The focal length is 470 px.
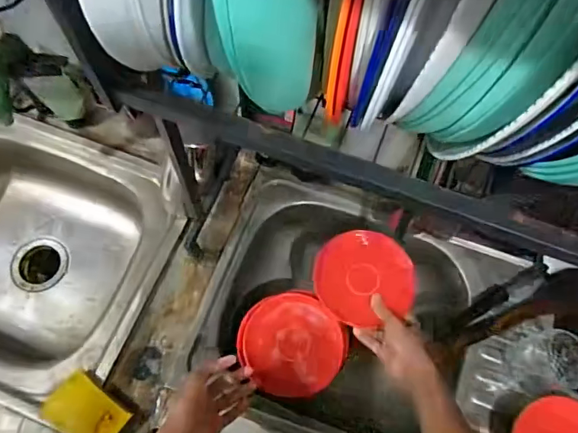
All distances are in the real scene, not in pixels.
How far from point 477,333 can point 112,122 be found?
0.748m

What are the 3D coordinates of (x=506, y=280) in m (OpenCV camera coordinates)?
(0.362, 0.106, 0.789)

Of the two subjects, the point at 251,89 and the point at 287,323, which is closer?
the point at 251,89

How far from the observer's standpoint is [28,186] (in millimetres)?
982

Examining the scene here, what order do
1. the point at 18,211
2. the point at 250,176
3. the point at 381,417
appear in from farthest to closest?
the point at 18,211
the point at 250,176
the point at 381,417

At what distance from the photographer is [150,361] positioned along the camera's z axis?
72.5cm

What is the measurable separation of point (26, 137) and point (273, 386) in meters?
0.625

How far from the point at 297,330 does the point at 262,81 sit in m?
0.540

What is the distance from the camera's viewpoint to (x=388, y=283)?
73.2cm

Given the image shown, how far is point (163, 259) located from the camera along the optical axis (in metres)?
0.782

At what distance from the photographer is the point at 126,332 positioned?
0.735 m

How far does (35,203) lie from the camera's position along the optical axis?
992 mm

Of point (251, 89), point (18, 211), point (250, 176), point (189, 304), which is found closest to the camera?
point (251, 89)

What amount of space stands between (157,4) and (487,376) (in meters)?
0.732

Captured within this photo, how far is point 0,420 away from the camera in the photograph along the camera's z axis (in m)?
0.676

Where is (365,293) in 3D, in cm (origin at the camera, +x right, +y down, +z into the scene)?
(12.2, 12.4, 75.2)

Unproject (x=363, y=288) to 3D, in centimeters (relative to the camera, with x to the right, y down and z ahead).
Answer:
(12.0, 11.7, 75.3)

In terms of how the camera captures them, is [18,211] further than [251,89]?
Yes

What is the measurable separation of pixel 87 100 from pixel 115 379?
0.500 metres

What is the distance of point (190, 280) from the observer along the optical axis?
0.776m

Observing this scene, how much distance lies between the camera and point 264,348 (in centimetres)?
74.2

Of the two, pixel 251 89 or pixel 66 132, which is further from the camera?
pixel 66 132

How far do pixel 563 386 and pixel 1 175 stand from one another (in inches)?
42.74
